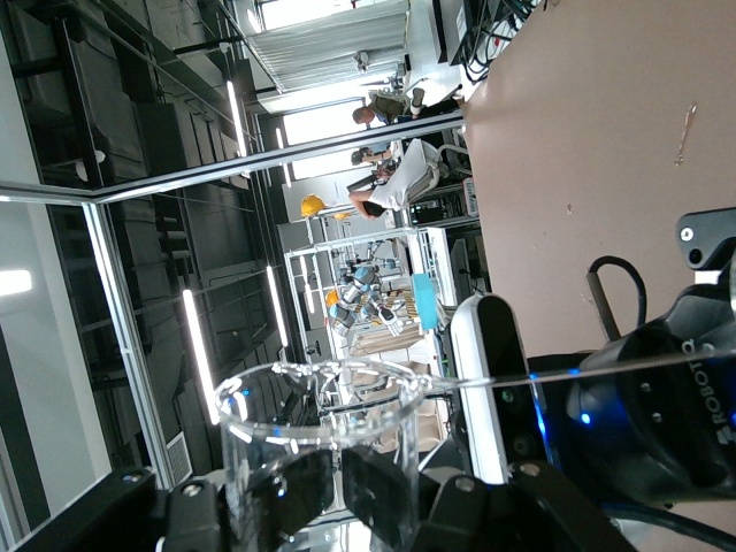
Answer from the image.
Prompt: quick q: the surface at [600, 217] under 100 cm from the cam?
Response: yes

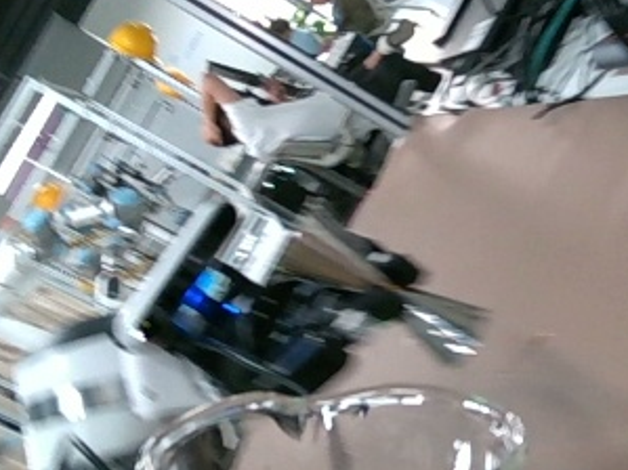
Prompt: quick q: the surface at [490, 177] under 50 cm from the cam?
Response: no

